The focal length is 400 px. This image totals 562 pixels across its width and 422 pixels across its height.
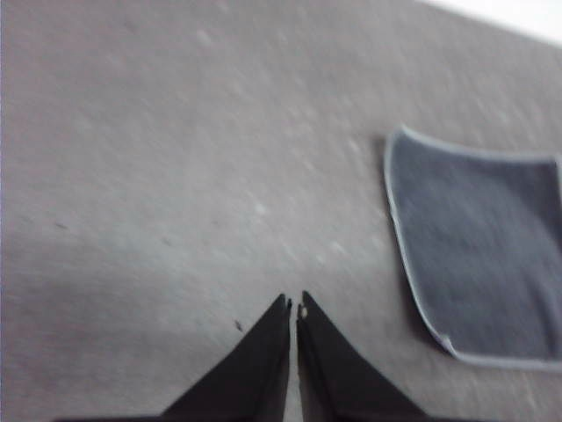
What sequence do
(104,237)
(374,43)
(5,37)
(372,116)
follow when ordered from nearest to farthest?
(104,237), (5,37), (372,116), (374,43)

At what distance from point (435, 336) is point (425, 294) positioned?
4.0cm

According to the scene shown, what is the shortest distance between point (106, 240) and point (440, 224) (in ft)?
1.046

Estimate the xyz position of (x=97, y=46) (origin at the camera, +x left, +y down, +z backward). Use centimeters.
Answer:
(19.8, -16.6, -40.6)

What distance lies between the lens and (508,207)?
0.474m

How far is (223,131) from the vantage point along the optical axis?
39.8 cm

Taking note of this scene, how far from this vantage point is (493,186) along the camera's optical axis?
0.486 metres

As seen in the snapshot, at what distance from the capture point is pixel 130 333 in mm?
271

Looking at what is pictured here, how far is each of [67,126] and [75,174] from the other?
5.2cm

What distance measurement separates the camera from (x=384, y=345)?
0.325m

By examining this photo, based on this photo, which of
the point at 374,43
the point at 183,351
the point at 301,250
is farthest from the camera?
the point at 374,43

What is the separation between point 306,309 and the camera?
11.3cm

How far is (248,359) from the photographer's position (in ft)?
0.283

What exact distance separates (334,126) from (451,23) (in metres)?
0.413

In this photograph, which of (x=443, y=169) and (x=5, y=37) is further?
(x=443, y=169)

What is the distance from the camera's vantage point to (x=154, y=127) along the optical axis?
0.373 metres

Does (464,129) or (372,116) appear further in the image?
(464,129)

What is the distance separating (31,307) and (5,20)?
0.983 ft

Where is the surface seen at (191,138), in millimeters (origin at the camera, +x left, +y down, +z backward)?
(96, -68, -380)

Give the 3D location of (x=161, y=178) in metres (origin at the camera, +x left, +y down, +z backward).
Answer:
(0.113, -0.027, -0.346)

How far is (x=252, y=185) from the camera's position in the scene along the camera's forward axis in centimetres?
37.3

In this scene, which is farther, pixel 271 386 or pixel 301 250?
pixel 301 250

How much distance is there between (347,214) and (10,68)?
336mm
